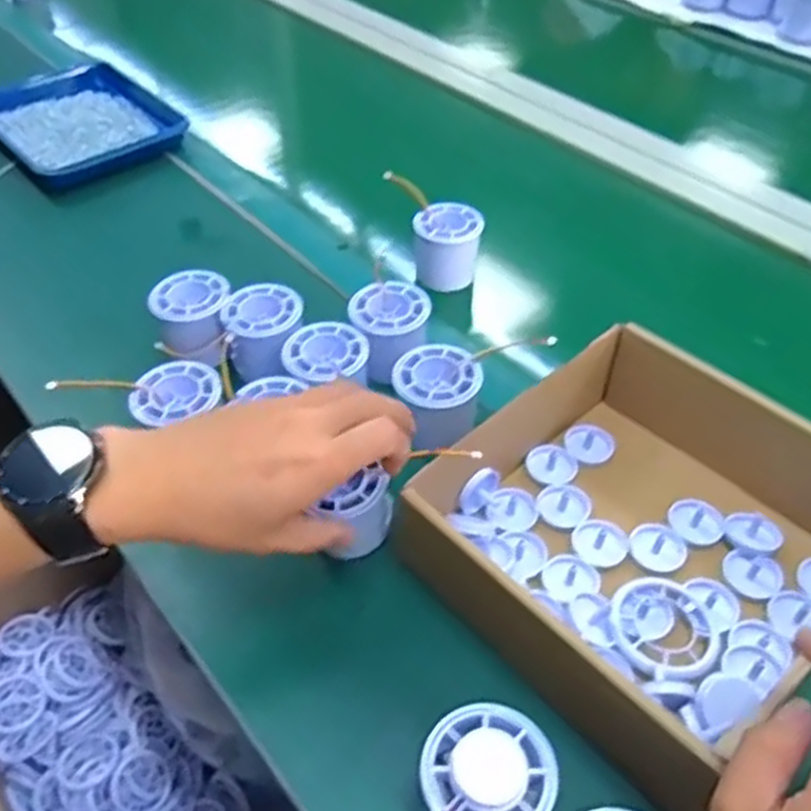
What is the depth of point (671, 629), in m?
0.423
